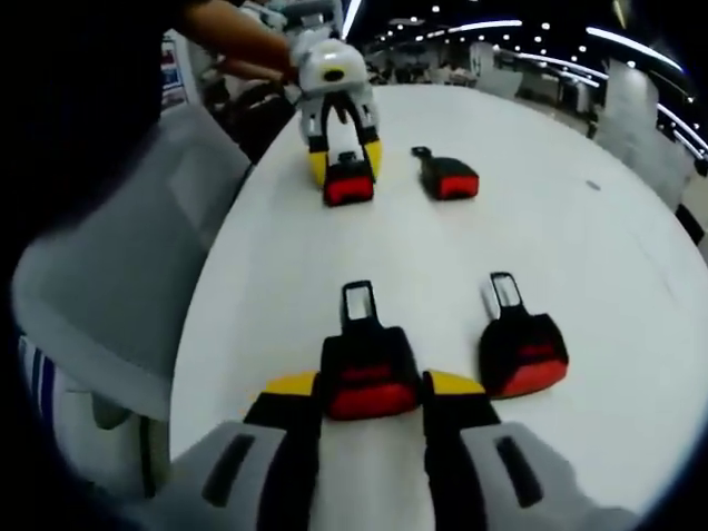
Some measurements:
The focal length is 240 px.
[request] Need depth of pixel (x=346, y=206) from the camera. (Unit: inches) A rough figure will do. Don't use digits.
[reply] Ten inches.
[request] how much behind pixel (x=322, y=78) is pixel (x=481, y=97)
(Unit: inches) A rough figure will do. Don't use digits.
[reply] Twenty-five inches.
[request] How far apart, point to point, are pixel (x=200, y=261) and pixel (x=241, y=90) (inches)? A rough figure will do. Don't use digits.
[reply] Forty-eight inches.
[request] Compute the depth of pixel (x=241, y=90) in camera coordinates. (Unit: inches) A rough figure will do. Don't use digits.
[reply] Thirty-five inches.
[request] As seen in the photo, which lies farther from the camera: pixel (x=254, y=351) or pixel (x=200, y=261)?
[reply] Pixel (x=200, y=261).
[request] What's the distance between pixel (x=322, y=78) and pixel (x=254, y=351) (inches)? A rough figure will do. Don't use digits.
[reply] Eleven inches.
[request] Estimate the camera's range to pixel (x=402, y=155). (Unit: inches) A rough figure will do. Don't use digits.
[reply] Thirteen inches.
